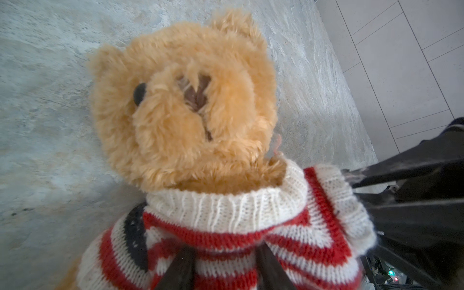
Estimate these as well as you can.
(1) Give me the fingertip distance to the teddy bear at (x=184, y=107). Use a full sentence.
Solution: The teddy bear at (x=184, y=107) lies roughly 8 cm from the fingertips.
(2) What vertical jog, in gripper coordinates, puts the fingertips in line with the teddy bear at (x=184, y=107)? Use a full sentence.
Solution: The up/down move of the end effector in its own frame that lines it up with the teddy bear at (x=184, y=107) is 7 cm up.
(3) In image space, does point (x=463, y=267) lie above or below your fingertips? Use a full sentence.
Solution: In the photo, point (x=463, y=267) is below the fingertips.
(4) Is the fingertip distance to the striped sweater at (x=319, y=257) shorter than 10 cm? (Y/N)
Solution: Y
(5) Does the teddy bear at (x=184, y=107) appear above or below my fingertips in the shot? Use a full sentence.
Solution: In the shot, the teddy bear at (x=184, y=107) is above the fingertips.
